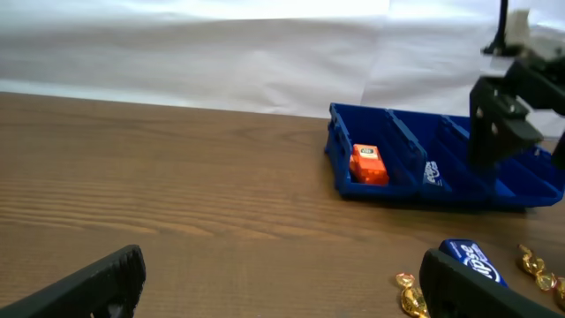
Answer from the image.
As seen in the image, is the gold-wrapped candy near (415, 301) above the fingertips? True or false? False.
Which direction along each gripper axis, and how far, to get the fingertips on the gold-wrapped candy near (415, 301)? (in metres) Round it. Shift 0.12 m to the right, 0.16 m down and 0.11 m forward.
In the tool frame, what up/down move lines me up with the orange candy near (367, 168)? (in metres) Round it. The gripper's vertical error to the orange candy near (367, 168), expressed in its own frame, is 0.11 m down.
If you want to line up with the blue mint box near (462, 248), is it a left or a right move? I'd say right.
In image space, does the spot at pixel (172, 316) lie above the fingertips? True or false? False.
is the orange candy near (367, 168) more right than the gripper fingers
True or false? True.
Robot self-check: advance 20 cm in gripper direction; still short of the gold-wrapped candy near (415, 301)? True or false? False.
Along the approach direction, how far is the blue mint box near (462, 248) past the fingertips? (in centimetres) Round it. That'd be 17 cm.
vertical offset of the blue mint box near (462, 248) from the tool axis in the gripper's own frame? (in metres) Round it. The up/down offset of the blue mint box near (462, 248) from the tool axis, in the gripper's frame, is 0.15 m down.
